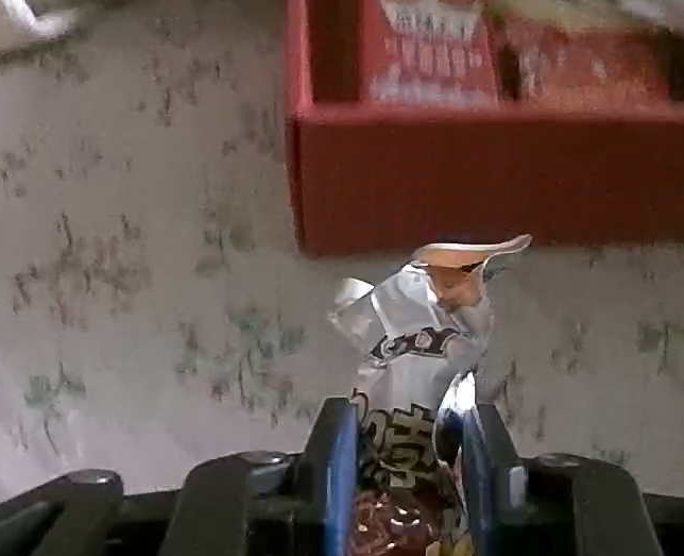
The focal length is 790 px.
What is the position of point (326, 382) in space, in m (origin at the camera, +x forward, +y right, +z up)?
(0.265, -0.005, -0.035)

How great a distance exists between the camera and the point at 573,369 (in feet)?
0.882

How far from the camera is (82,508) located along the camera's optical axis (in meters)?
0.089

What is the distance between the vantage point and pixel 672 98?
315 millimetres

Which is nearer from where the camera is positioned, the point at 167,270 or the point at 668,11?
the point at 167,270

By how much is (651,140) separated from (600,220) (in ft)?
0.141

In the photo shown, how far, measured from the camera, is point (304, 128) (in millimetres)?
243

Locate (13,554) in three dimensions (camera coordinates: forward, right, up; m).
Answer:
(0.083, -0.039, -0.032)

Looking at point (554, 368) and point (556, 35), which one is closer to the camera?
point (554, 368)

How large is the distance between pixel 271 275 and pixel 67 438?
3.69 inches

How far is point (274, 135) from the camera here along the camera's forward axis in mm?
331

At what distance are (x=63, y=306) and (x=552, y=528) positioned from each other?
0.227 metres

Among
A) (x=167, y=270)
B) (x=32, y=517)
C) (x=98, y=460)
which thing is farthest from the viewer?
(x=167, y=270)

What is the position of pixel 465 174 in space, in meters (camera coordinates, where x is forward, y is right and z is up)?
(0.263, 0.041, 0.034)

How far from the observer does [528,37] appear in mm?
331

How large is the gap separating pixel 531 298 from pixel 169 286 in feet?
0.432

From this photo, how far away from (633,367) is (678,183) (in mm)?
70

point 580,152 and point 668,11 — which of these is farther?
point 668,11

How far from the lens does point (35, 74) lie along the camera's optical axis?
0.352 m

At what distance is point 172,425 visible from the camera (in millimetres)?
256

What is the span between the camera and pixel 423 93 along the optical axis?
29.2cm

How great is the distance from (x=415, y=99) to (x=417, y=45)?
3.4 cm

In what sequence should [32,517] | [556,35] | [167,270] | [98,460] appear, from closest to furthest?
[32,517] < [98,460] < [167,270] < [556,35]
